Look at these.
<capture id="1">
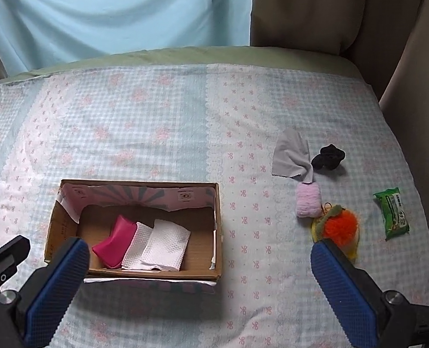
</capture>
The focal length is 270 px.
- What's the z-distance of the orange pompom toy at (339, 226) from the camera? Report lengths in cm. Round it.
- It's 44 cm away.
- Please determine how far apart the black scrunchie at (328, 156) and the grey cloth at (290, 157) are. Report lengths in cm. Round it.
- They're about 9 cm apart.
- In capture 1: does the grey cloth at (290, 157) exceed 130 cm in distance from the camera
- No
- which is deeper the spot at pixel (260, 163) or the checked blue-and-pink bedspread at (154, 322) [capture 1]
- The spot at pixel (260, 163), it's more distant.
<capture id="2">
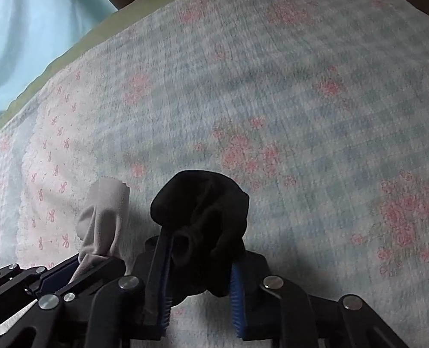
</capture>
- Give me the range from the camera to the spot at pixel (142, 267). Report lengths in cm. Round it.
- The camera is 9 cm from the spot at pixel (142, 267).
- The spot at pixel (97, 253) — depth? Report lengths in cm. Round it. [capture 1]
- Roughly 45 cm.
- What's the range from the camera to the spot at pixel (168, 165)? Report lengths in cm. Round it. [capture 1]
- I'd say 60 cm.
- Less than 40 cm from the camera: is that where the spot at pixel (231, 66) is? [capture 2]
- Yes
